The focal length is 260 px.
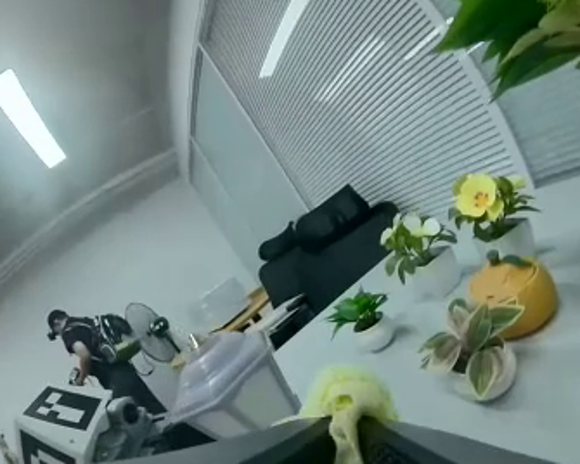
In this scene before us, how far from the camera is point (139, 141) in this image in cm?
304.1

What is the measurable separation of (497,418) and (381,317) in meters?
0.22

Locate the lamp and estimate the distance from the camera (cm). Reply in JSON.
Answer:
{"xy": [222, 378], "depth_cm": 12.6}

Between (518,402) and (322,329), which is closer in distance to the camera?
(518,402)

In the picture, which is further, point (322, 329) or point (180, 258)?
point (180, 258)

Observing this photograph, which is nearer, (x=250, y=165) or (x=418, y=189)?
(x=418, y=189)

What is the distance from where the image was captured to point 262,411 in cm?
13.1

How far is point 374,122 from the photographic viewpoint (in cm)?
90.3

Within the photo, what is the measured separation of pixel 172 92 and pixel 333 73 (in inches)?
82.59

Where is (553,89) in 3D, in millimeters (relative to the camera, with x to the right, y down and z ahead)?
(576, -381, 405)

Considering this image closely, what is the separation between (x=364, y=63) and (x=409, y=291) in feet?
2.56

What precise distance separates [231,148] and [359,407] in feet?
6.95

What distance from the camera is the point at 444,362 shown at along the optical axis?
0.535ft

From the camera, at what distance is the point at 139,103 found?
2601 mm

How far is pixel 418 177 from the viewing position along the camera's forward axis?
85.3 cm

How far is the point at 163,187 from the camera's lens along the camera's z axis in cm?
354.8

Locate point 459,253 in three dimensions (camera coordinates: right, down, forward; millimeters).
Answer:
(349, 33, 469)

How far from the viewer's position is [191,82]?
1.95 meters
